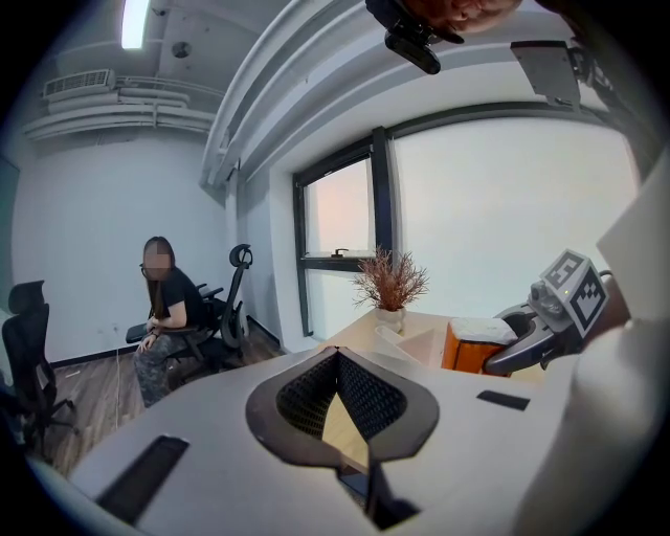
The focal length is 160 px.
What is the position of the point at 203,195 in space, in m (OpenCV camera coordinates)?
(-1.707, -0.958, 1.589)

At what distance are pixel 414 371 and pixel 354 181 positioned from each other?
1.21 m

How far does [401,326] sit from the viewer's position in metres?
0.50

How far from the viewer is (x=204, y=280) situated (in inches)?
66.88

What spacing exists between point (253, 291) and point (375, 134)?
2008 millimetres

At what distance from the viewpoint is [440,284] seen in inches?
32.75

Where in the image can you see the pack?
[475, 345]

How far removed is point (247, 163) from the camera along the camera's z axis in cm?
138.9

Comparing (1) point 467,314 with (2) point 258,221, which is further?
(2) point 258,221

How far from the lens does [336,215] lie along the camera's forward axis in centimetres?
123.6

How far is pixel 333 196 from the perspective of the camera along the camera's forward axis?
1225 millimetres

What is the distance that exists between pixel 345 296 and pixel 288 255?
0.66 meters

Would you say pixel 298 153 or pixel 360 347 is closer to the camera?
pixel 360 347

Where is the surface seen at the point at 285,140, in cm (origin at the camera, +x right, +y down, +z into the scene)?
(-41.1, -105.3, 105.6)

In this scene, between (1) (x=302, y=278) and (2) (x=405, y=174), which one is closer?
(2) (x=405, y=174)

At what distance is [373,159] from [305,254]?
1.00 metres

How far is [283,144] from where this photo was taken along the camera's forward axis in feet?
3.54

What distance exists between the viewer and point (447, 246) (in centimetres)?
77.6
